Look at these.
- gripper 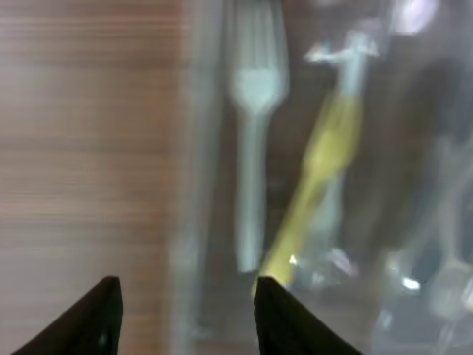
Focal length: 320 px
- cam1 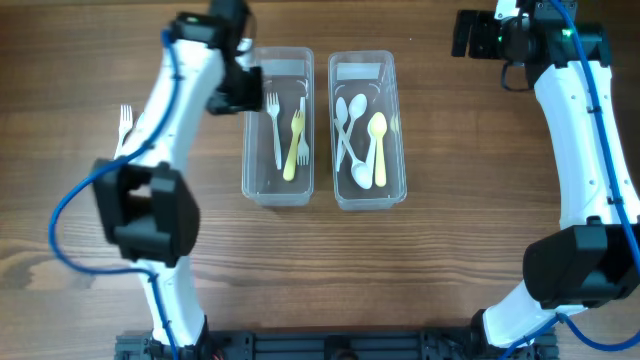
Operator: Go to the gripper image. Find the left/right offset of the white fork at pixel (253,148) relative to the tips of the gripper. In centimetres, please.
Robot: 4.2cm to the right
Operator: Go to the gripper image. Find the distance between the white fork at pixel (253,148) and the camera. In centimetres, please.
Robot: 21.5cm
